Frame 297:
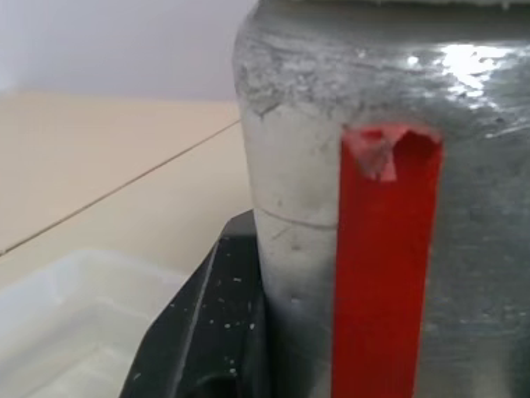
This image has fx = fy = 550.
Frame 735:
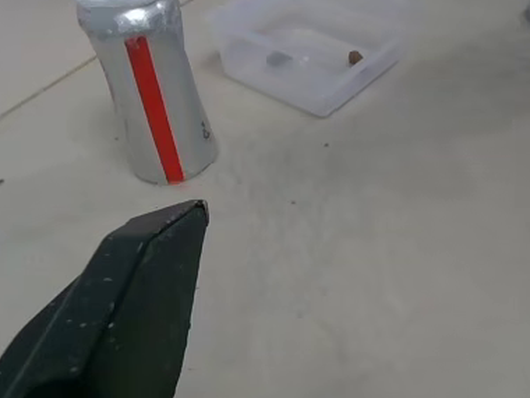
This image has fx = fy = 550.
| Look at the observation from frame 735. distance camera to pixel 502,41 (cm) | 37 |
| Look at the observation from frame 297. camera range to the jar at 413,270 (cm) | 6 |
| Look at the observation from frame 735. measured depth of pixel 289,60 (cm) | 38 |
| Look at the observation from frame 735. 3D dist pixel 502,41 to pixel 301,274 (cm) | 24 |
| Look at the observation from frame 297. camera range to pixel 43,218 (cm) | 42 |
